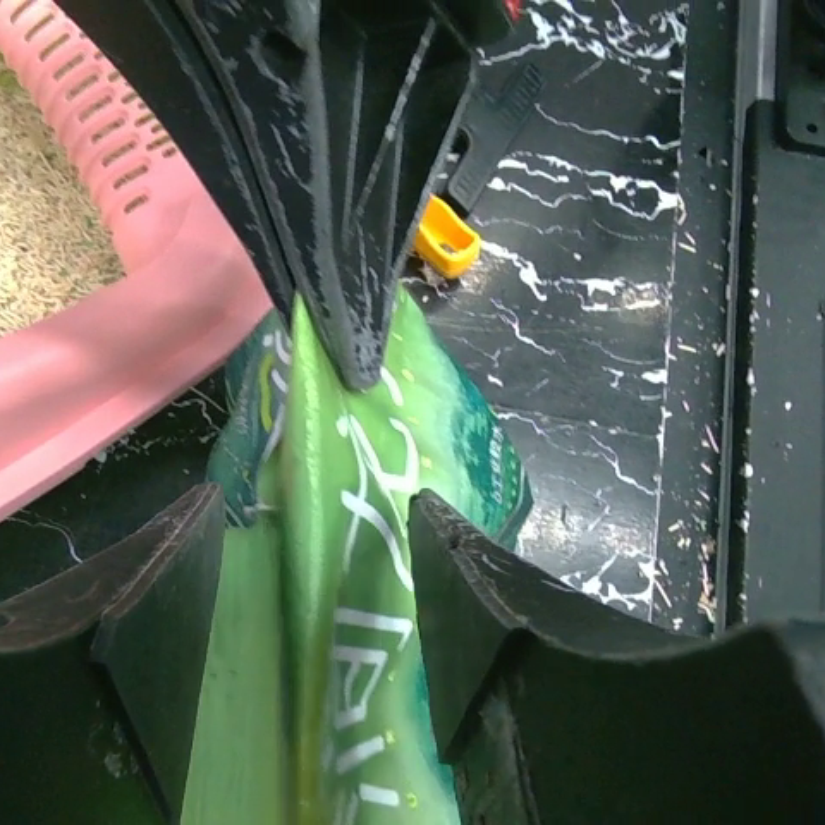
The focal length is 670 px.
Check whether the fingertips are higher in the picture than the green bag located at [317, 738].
Yes.
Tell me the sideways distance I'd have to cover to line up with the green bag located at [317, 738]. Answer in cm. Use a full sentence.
The lateral shift required before the jaws line up with the green bag located at [317, 738] is 0.1cm to the right.
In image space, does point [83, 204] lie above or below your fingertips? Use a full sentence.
In the picture, point [83, 204] is above the fingertips.
